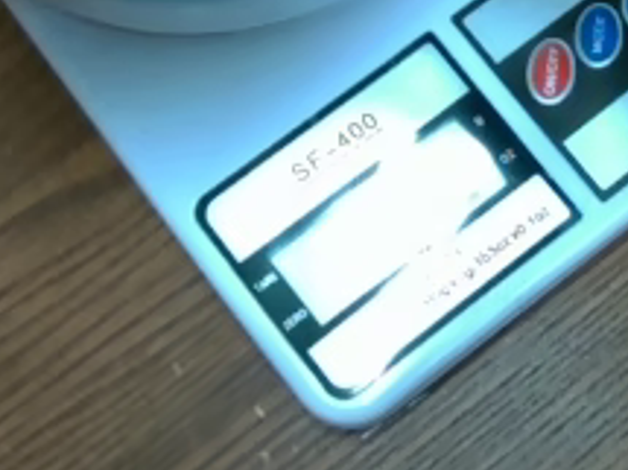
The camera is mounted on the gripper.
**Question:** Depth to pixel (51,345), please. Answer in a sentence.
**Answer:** Pixel (51,345) is at a depth of 242 millimeters.

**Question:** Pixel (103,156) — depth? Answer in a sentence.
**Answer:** Pixel (103,156) is at a depth of 254 millimeters.

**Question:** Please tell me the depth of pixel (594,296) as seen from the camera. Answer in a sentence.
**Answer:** In this image, the depth of pixel (594,296) is roughly 214 millimeters.

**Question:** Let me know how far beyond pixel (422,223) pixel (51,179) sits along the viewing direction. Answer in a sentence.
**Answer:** The difference in camera distance, pixel (51,179) minus pixel (422,223), is 45 millimeters.

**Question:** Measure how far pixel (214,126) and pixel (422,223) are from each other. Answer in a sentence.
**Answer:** In the real scene, pixel (214,126) and pixel (422,223) are separated by 52 millimeters, point to point.

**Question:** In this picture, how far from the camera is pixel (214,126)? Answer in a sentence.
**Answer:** Along the camera's viewing axis, pixel (214,126) is 226 millimeters out.

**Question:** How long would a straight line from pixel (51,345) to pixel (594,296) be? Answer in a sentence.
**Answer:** Pixel (594,296) lies at a distance from pixel (51,345) of about 129 millimeters.

